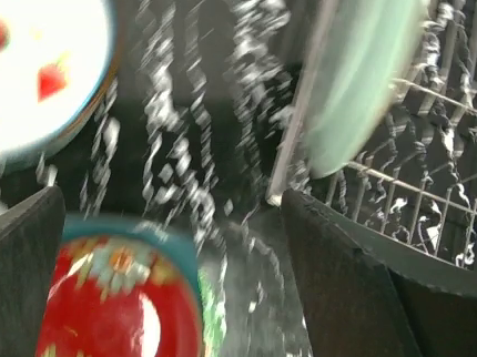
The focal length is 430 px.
Compared with the left side of the image, does the right side show less or more of the red plate at [121, 327]? -> less
Would rotating the camera to the left push the mint-green plate at [343, 130] further from the centre of view? -> yes
